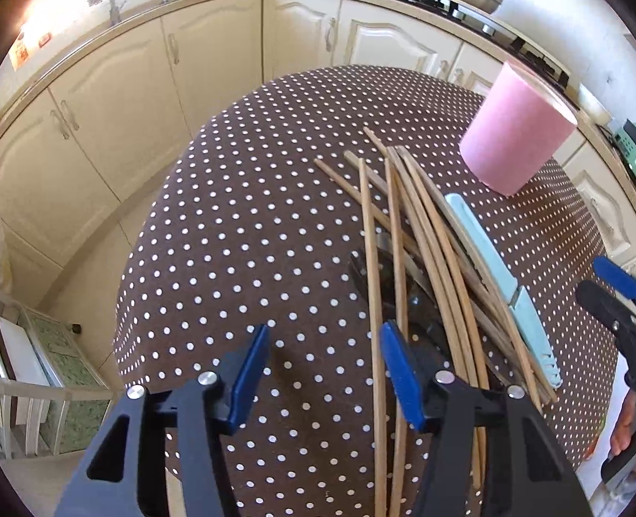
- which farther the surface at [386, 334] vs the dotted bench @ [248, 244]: dotted bench @ [248, 244]
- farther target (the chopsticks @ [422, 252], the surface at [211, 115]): surface at [211, 115]
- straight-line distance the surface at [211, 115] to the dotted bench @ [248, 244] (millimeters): 1106
